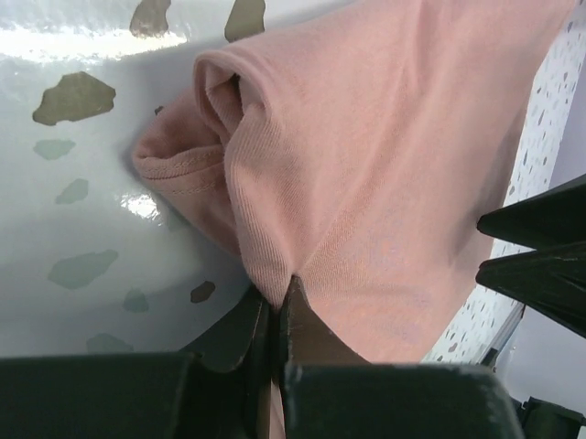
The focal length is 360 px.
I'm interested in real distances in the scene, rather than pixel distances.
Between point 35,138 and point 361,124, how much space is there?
4.28 inches

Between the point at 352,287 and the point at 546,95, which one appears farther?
the point at 546,95

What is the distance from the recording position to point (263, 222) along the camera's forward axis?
0.114 metres

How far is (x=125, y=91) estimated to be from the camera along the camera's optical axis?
94 millimetres

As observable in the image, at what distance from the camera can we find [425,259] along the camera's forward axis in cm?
22.1

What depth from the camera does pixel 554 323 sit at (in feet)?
2.344

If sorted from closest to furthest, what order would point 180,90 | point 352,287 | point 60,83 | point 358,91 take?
point 60,83 < point 180,90 < point 358,91 < point 352,287

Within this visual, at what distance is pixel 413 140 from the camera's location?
179 mm

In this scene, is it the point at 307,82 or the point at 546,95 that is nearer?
the point at 307,82

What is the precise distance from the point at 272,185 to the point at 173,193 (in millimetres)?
31

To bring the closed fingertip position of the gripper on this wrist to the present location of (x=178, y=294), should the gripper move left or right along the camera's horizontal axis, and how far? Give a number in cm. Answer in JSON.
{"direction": "left", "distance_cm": 3.4}

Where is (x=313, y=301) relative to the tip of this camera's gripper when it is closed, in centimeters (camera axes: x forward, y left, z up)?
(1.1, -1.5, -1.1)

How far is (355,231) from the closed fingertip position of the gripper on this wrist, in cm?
4.3

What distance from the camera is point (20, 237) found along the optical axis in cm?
8.6

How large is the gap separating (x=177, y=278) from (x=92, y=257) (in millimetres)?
29

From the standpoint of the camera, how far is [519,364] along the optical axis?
30.98 inches

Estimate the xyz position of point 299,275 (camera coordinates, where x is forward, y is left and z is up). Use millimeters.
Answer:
(144, 0, -21)

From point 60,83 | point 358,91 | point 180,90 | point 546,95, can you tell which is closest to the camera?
point 60,83

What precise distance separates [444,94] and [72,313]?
0.191 m

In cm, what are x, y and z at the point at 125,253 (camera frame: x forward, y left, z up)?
(10.6, 5.2, -0.9)

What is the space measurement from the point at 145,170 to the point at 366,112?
0.090 metres

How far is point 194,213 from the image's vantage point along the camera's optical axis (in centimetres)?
11.4

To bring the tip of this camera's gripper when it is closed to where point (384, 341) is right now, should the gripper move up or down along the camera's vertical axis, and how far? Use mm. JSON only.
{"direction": "down", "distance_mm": 48}

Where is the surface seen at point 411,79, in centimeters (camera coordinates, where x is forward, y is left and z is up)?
(16.6, -5.3, 6.7)

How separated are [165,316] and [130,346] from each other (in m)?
0.014

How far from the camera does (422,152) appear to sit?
188mm
